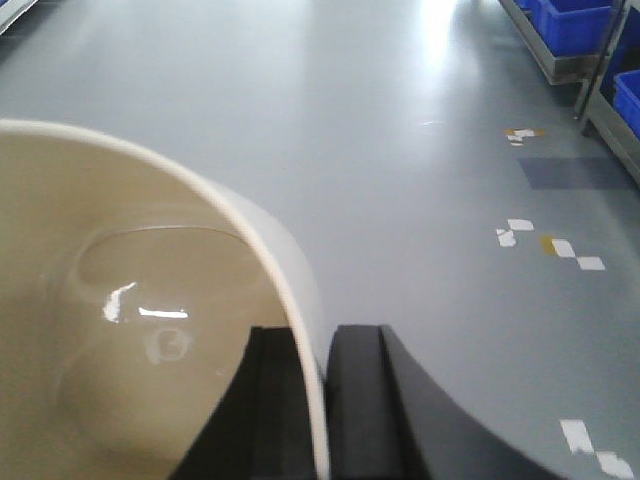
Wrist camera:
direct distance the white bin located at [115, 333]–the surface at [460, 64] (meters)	2.38
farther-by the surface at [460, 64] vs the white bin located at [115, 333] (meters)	2.10
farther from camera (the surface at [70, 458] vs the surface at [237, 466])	surface at [70, 458]
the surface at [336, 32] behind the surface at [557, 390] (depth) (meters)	1.42
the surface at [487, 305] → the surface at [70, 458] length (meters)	1.27
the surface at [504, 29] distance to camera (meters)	2.57
